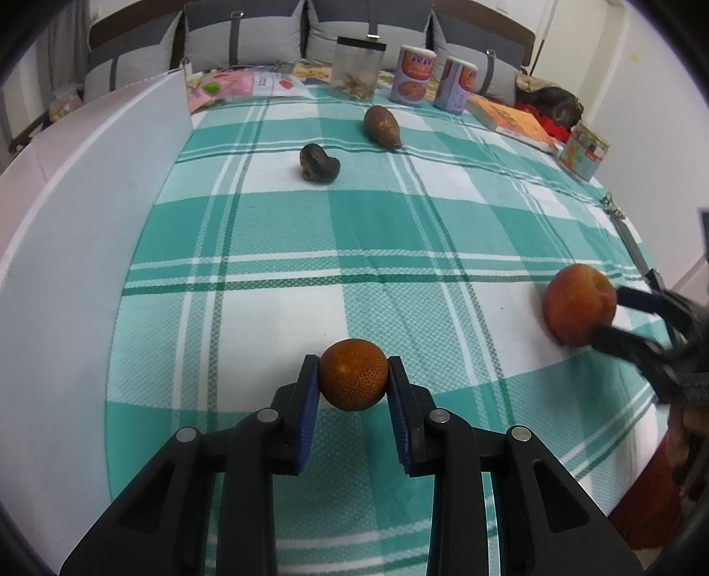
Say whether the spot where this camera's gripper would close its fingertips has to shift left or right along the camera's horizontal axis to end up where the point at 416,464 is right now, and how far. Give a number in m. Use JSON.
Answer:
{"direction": "right", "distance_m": 0.019}

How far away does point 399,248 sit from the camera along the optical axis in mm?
201

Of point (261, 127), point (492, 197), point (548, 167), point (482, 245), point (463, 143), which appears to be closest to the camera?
point (482, 245)

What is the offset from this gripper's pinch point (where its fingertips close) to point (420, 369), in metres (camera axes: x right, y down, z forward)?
(0.041, 0.010, 0.022)

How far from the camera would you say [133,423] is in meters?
0.11

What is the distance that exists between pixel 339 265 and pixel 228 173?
6.13 inches

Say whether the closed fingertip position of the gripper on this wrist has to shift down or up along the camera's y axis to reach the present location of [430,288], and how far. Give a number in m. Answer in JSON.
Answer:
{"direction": "up", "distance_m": 0.038}

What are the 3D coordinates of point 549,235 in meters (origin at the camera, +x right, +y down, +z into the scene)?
(0.231, -0.068, 0.253)

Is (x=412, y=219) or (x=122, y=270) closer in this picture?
(x=122, y=270)

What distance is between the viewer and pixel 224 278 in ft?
0.55

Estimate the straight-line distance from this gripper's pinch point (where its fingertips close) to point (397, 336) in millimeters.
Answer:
43

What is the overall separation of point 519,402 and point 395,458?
9.1cm

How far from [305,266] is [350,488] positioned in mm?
138

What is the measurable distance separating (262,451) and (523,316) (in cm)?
20.2

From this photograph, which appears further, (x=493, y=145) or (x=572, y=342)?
(x=493, y=145)

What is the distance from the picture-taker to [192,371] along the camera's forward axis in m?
0.13

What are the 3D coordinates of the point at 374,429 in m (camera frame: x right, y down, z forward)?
(0.012, 0.071, 0.131)

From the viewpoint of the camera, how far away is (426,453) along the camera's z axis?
68mm

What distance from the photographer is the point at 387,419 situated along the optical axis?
13.4cm

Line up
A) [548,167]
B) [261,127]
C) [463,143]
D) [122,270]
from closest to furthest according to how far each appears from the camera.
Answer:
[122,270] → [261,127] → [463,143] → [548,167]

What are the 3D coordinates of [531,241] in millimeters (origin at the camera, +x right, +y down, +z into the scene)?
(188, -54, 238)

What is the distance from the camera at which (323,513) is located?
0.335ft

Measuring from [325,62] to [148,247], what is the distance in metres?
1.18

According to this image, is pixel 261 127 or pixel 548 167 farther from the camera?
pixel 548 167

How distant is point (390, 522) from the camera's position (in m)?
0.10

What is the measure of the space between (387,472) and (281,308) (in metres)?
0.11

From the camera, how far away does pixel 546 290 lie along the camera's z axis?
0.19 m
